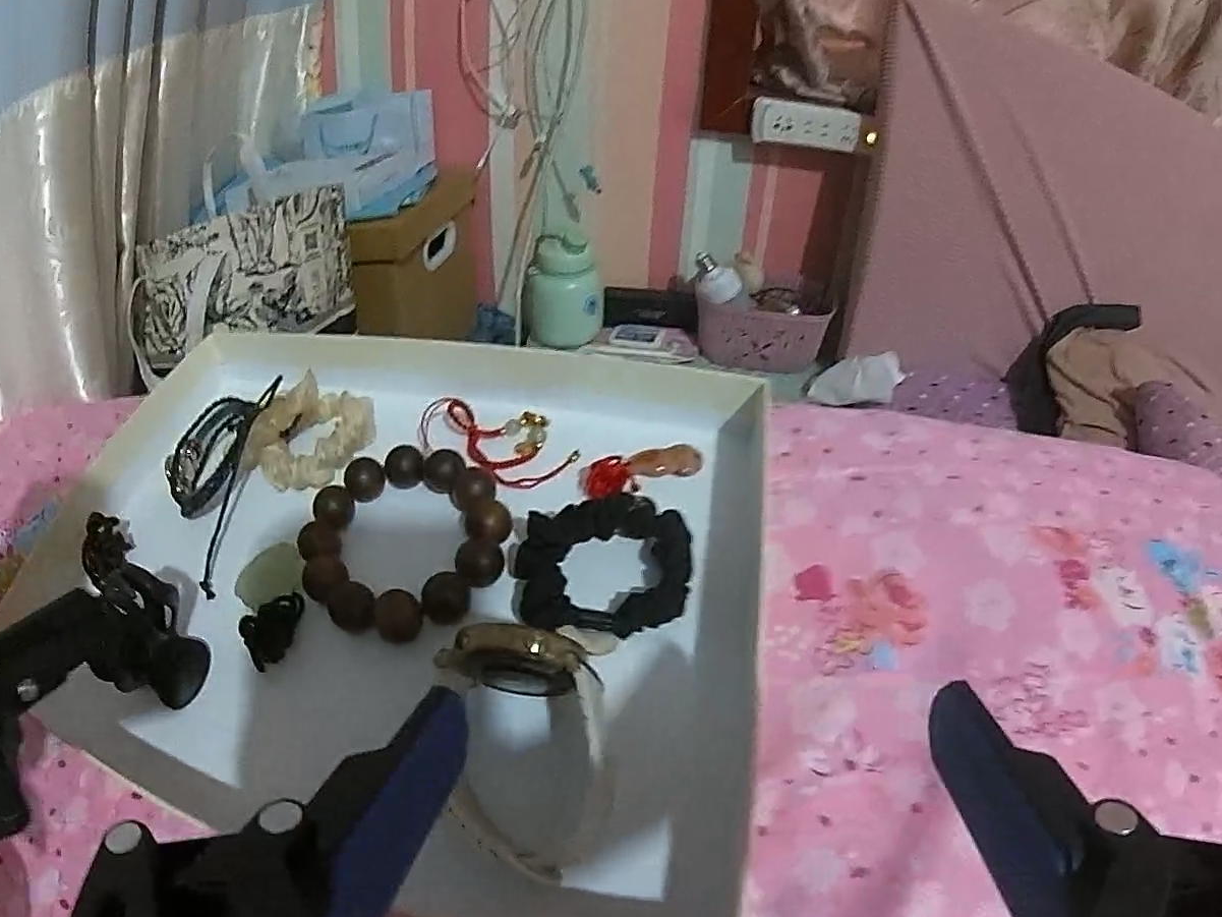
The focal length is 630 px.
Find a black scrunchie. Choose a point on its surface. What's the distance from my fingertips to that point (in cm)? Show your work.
Where the fingertips would meet: pixel (699, 684), depth ≈ 12.9 cm
Black scrunchie: pixel (617, 516), depth ≈ 23.6 cm
Ahead = object depth − fingertip depth = 23.6 − 12.9 = 10.7 cm
Right of the fingertips ≈ -3.0 cm
Down from the fingertips ≈ -3.4 cm
Total distance = √(ahead² + right² + down²) = √(10.7² + (-3.0)² + (-3.4)²) = 11.6 cm
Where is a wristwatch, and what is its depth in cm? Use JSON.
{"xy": [515, 658], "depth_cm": 17.4}
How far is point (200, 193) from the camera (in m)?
0.49
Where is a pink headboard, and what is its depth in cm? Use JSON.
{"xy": [1040, 180], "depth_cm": 67.1}
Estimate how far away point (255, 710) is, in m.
0.18
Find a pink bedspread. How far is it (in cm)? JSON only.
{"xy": [1130, 626], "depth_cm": 23.2}
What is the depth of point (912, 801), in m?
0.18
